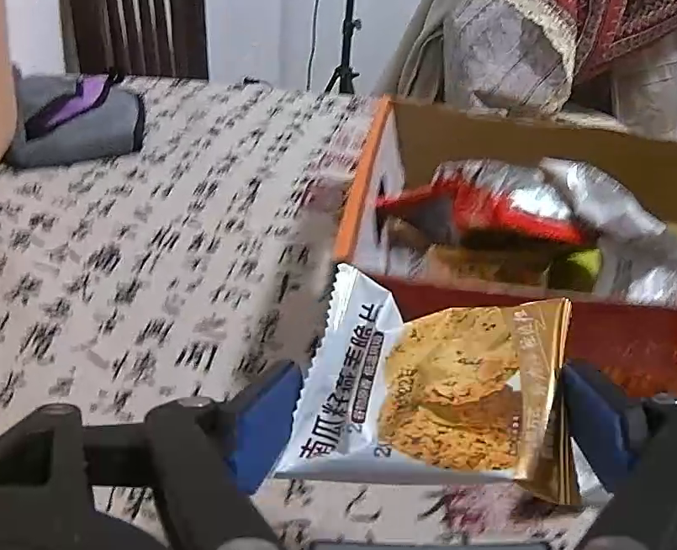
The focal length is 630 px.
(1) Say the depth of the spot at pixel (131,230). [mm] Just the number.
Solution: 399
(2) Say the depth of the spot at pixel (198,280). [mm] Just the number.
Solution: 358
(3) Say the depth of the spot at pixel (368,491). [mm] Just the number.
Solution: 241
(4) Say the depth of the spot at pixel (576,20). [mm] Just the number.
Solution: 977
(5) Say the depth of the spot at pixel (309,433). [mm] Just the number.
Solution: 139
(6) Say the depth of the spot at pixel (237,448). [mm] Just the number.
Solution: 107
